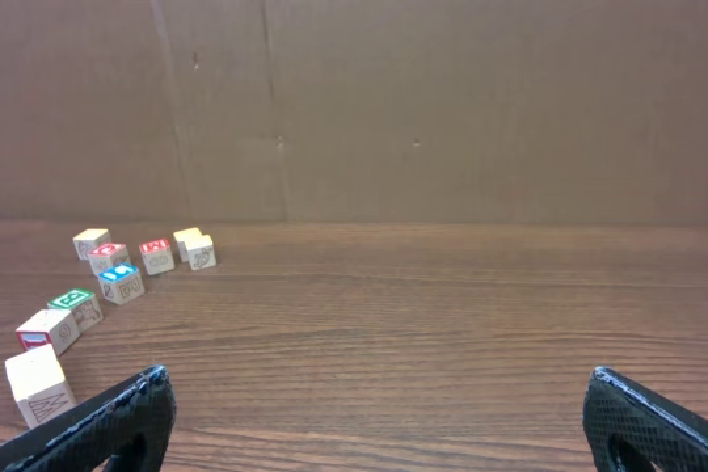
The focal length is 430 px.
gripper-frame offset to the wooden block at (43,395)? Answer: 240 mm to the left, 160 mm down and 154 mm forward.
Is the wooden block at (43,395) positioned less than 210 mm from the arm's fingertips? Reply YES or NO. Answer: NO.
